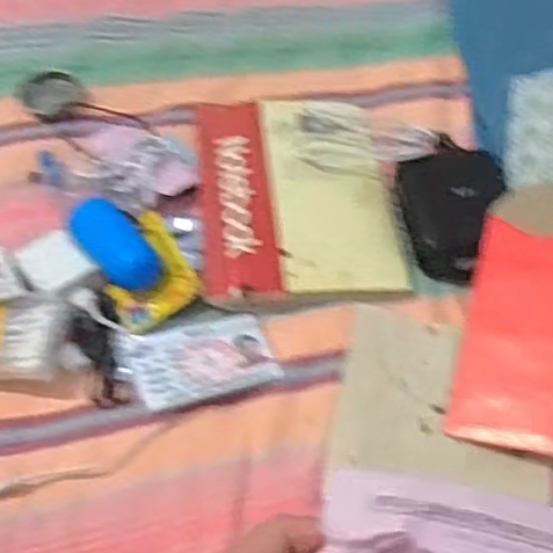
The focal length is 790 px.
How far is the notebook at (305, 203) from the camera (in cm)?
59.3
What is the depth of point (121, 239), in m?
0.517
